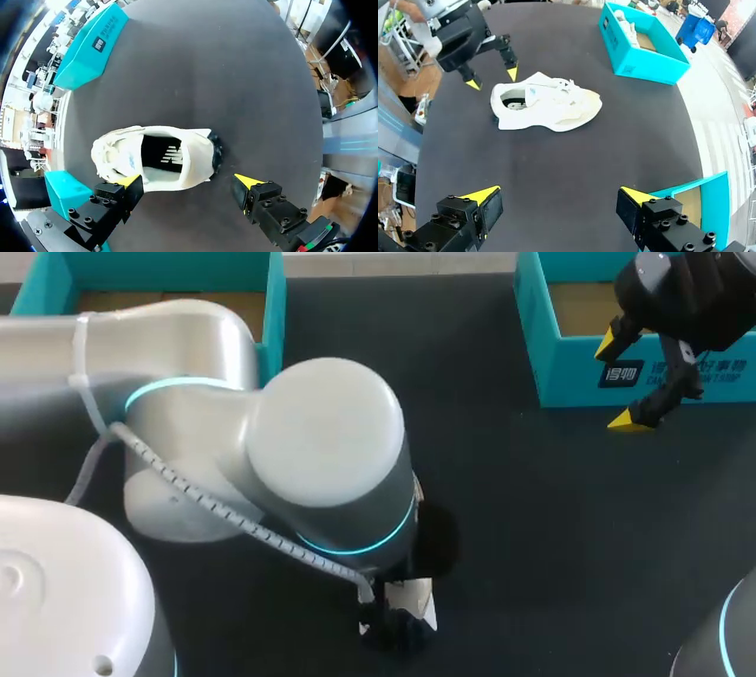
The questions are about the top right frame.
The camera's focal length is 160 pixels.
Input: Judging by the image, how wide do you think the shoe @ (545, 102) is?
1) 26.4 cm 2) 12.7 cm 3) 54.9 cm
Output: 2)
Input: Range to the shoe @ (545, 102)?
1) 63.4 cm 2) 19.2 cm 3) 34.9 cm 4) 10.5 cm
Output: 3)
